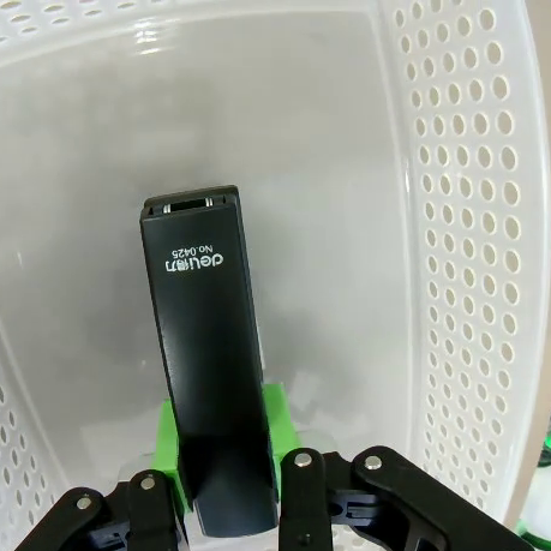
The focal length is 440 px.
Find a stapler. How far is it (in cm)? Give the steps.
Location: (207, 360)
Opposite edges: (165, 370), (259, 357)
Size in pixels = √((259 - 165)² + (370 - 357)²) = 95 px
Actual size ≈ 2.7 cm
Depth = focal length × actual size / size in pixels = 440 × 2.7 / 95 = 12.5 cm
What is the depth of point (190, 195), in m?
0.129
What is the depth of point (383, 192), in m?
0.174
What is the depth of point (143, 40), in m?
0.143
